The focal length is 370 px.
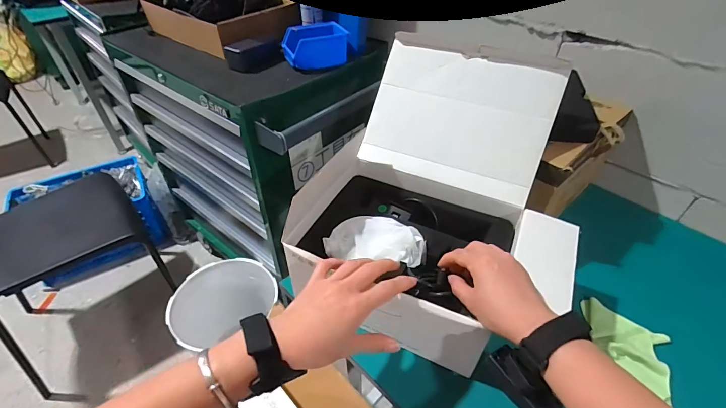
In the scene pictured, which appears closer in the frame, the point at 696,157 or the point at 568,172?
the point at 568,172

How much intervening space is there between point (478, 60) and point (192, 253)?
144.6 cm

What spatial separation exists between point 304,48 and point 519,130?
1.705 feet

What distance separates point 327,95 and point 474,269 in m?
0.64

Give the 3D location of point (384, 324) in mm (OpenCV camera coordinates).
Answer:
(30, 163, 496)

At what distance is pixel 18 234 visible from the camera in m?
1.08

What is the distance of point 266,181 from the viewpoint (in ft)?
2.73

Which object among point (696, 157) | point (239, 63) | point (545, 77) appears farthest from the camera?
point (239, 63)

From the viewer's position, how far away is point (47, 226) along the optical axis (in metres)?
1.12

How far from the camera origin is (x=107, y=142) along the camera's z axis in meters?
2.14

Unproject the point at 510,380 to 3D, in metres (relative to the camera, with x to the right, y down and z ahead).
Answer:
(0.138, 0.164, 0.340)

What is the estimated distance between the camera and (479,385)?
1.496 ft

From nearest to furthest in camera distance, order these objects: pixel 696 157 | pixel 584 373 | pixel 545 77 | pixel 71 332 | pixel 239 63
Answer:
pixel 584 373, pixel 545 77, pixel 696 157, pixel 239 63, pixel 71 332

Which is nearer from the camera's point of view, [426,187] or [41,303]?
[426,187]

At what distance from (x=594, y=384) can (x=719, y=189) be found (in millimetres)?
554

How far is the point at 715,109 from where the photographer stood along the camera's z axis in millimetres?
568

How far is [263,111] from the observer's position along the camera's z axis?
0.79 m

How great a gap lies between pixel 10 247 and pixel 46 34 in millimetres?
1474

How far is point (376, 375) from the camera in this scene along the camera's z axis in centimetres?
46.6

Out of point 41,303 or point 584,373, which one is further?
point 41,303

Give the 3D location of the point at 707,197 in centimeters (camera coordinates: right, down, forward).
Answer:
(58.9, -1.1, 62.6)

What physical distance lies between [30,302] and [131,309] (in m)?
0.38

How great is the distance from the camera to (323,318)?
1.124 feet
